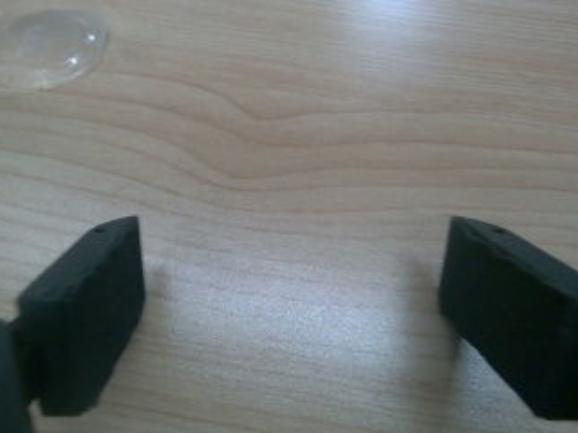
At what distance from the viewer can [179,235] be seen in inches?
4.36

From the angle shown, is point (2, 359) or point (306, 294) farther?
point (306, 294)

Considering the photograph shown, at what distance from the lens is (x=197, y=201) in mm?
116

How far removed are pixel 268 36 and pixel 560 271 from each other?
0.128m

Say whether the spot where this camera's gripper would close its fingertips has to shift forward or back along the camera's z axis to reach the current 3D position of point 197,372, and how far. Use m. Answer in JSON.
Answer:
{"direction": "back", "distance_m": 0.019}

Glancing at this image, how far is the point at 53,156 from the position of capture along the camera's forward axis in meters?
0.120

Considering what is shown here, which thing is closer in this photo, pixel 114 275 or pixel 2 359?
pixel 2 359

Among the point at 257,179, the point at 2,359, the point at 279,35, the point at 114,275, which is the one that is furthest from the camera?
the point at 279,35

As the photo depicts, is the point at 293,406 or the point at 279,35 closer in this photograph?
the point at 293,406

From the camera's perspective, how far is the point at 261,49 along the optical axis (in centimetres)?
14.9

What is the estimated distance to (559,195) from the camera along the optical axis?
0.127 meters

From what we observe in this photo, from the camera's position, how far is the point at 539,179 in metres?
0.129

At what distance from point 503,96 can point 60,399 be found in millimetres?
158

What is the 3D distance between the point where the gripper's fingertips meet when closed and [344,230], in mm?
16

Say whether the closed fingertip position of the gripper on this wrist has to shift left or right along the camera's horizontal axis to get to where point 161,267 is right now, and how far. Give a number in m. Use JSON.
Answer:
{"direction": "left", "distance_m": 0.035}

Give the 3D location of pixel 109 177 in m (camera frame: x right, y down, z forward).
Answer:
(-0.056, -0.012, 0.118)

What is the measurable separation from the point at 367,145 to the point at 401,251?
38mm

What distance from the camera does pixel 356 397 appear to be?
0.095m

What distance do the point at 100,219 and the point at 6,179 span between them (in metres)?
0.035

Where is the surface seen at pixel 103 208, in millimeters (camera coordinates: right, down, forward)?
(-55, -2, 113)

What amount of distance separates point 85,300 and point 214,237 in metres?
0.051

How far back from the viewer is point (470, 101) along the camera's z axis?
5.63 inches

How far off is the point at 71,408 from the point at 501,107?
0.153 m

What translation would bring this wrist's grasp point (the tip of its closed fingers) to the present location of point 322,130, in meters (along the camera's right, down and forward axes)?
(0.011, -0.035, 0.020)

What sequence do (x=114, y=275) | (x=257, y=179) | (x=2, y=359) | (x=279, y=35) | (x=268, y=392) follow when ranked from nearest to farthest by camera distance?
(x=2, y=359) → (x=114, y=275) → (x=268, y=392) → (x=257, y=179) → (x=279, y=35)

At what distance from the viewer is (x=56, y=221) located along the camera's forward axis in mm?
110

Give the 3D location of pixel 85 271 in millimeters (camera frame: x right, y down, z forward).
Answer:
(-35, 9, 64)
